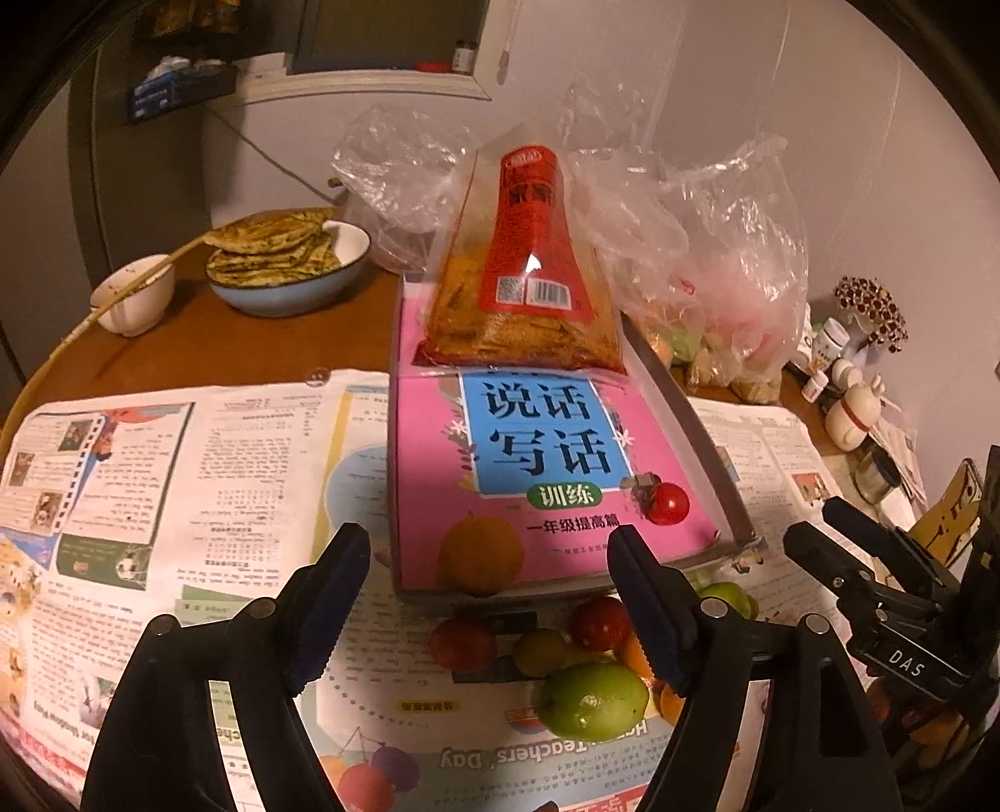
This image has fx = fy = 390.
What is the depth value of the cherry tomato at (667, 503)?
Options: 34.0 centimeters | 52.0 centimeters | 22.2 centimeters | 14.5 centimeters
22.2 centimeters
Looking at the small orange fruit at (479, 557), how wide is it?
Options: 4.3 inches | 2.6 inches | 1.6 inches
1.6 inches
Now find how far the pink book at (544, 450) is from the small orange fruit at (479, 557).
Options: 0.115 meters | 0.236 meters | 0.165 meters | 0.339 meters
0.115 meters
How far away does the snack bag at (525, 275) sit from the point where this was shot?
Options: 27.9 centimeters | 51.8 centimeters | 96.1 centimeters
27.9 centimeters
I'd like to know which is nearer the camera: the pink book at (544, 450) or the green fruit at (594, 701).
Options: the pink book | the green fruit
the green fruit
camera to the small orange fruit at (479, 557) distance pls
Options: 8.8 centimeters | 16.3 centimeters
16.3 centimeters
